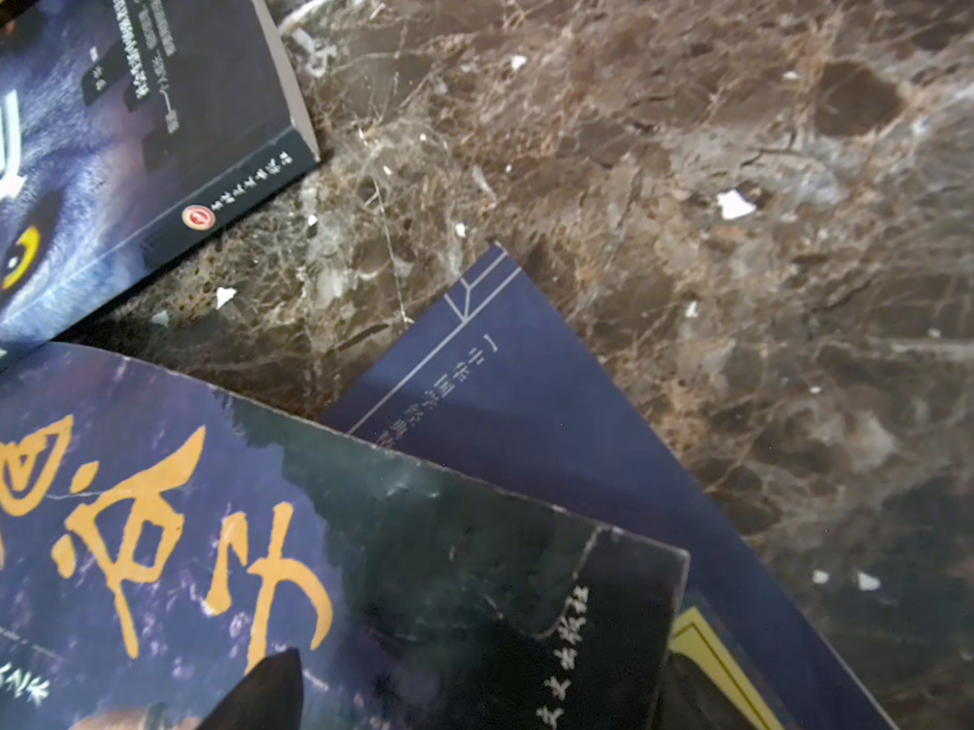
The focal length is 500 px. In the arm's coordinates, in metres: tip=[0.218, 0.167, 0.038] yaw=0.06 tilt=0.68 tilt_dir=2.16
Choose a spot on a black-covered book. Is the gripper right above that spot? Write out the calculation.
Black-covered book: pixel (106, 123)
Where the gripper would land: (463, 678)
Error right in the image ~ -0.130 m
Error up in the image ~ 0.142 m
Image right, in the arm's axes = (cos(yaw), sin(yaw)) = (cos(0.06), sin(0.06)) = (0.998, 0.060)
Image up, in the arm's axes = (-sin(yaw), cos(yaw)) = (-0.060, 0.998)
Move = error right * image right + error up * image up = -0.130 * (0.998, 0.060) + 0.142 * (-0.060, 0.998) = (-0.138, 0.134) m
Goal = tip + move = (0.218, 0.167) + (-0.138, 0.134) = (0.080, 0.301) m
Length of the move = sqrt((-0.138)**2 + 0.134**2) = 0.192 m
Lined up (within 0.02 m)? 0.192 >= 0.02, so no
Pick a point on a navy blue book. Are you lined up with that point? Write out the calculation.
Navy blue book: pixel (488, 392)
Where the gripper would land: (463, 678)
Error right in the image ~ -0.001 m
Error up in the image ~ 0.053 m
Image right, in the arm's axes = (cos(yaw), sin(yaw)) = (cos(0.06), sin(0.06)) = (0.998, 0.060)
Image up, in the arm's axes = (-sin(yaw), cos(yaw)) = (-0.060, 0.998)
Move = error right * image right + error up * image up = -0.001 * (0.998, 0.060) + 0.053 * (-0.060, 0.998) = (-0.004, 0.053) m
Goal = tip + move = (0.218, 0.167) + (-0.004, 0.053) = (0.214, 0.220) m
Length of the move = sqrt((-0.004)**2 + 0.053**2) = 0.053 m
Lined up (within 0.02 m)? 0.053 >= 0.02, so no
